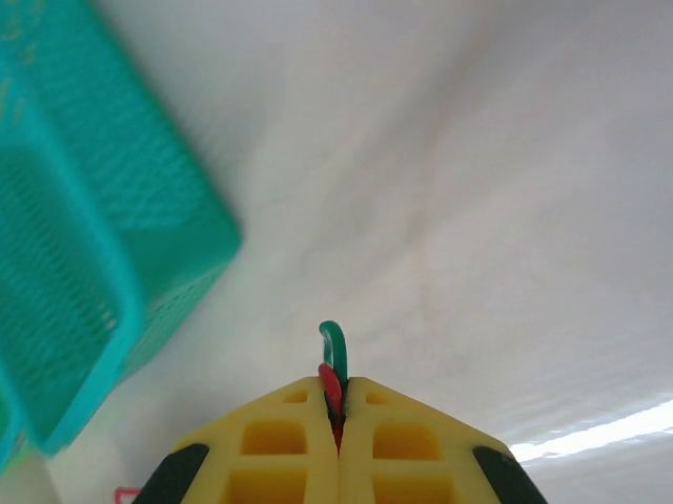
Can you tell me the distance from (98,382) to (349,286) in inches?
5.93

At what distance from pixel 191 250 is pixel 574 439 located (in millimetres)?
216

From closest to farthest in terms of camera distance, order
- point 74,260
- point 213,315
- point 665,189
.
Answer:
point 665,189
point 213,315
point 74,260

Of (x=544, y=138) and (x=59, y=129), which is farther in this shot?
(x=59, y=129)

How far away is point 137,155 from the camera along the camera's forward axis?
0.812 feet

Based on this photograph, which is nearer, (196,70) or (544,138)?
(544,138)

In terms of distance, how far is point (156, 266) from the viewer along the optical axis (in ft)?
0.679

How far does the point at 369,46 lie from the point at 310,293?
0.144 m

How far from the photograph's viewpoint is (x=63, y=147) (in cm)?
19.5

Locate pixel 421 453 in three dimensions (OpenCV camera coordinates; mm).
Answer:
(15, 35, 72)

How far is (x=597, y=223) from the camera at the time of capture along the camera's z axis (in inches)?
6.47

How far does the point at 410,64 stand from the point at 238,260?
173 millimetres

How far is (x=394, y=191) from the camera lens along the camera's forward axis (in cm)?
21.3

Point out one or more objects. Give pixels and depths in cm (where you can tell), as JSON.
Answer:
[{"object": "teal basket", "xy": [95, 209], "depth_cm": 18.6}, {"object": "green cable", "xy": [332, 338]}, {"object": "red cable", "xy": [330, 386]}]

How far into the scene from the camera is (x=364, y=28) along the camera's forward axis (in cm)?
20.3

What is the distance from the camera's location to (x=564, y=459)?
19.1 centimetres

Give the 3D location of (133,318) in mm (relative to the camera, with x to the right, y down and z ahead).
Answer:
(-93, 31, 189)

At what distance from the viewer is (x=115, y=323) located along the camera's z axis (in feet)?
1.280
